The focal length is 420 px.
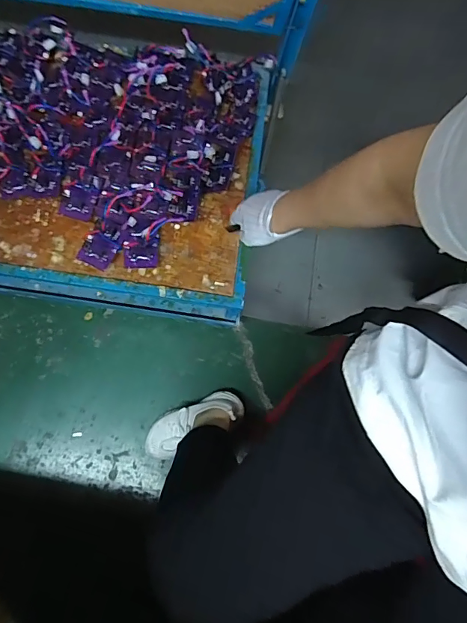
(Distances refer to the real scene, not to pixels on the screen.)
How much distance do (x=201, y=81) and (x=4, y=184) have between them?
0.465 metres

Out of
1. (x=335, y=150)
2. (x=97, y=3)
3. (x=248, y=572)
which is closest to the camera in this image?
(x=248, y=572)

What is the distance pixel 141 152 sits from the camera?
824 mm

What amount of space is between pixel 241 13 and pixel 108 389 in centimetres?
82.1

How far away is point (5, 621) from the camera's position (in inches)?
31.45

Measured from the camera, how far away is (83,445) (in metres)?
0.914

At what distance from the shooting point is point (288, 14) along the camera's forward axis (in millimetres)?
780

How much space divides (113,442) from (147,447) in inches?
3.41

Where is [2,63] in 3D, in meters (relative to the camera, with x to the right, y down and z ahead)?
(-0.506, -0.542, 0.835)

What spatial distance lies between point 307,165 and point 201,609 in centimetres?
149.8

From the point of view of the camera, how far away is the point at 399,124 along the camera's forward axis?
1477 mm

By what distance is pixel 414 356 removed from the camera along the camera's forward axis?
1.354 ft

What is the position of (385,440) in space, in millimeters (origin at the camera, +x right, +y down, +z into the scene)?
(135, 119, 411)

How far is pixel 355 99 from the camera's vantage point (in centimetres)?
141.0

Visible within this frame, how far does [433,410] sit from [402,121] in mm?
1356

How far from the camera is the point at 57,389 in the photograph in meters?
0.930

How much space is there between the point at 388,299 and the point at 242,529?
2.576 ft

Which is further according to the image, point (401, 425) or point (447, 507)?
point (401, 425)

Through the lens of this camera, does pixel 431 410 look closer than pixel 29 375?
Yes

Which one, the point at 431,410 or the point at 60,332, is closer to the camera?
the point at 431,410

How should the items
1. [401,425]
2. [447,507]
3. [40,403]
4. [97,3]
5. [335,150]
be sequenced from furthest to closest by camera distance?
[335,150], [40,403], [97,3], [401,425], [447,507]

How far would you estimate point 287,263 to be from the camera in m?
1.079

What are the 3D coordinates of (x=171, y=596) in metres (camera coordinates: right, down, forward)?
(-0.079, 0.342, 0.499)
